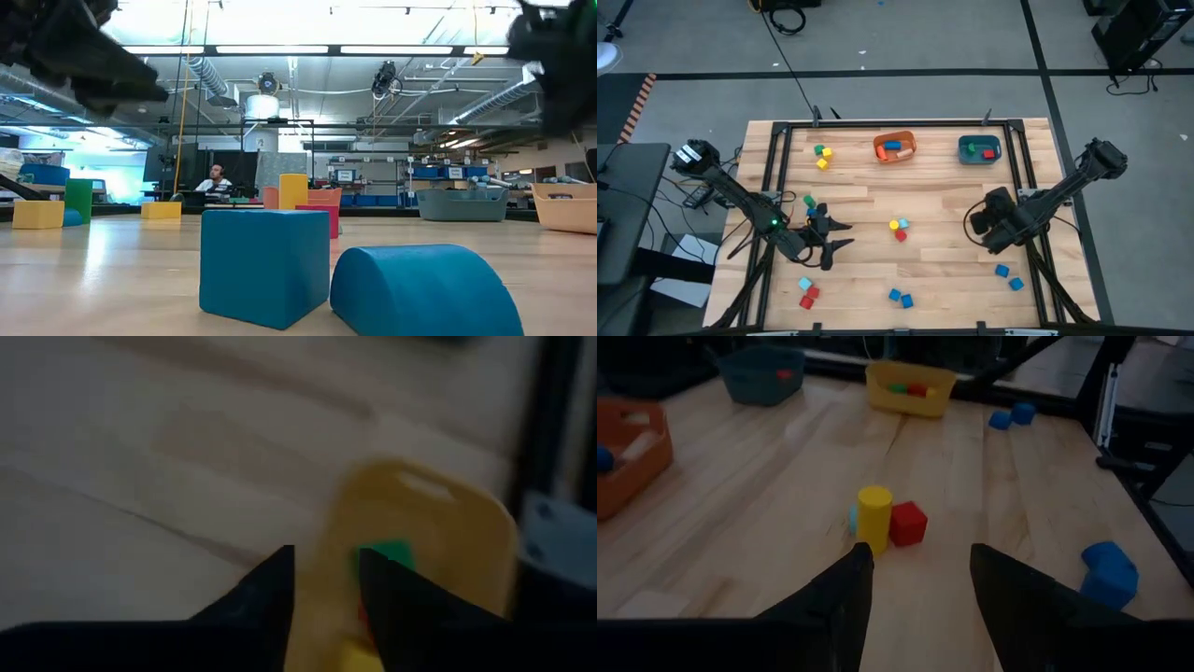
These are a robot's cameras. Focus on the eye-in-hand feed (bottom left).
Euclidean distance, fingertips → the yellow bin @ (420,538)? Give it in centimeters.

12.7 cm

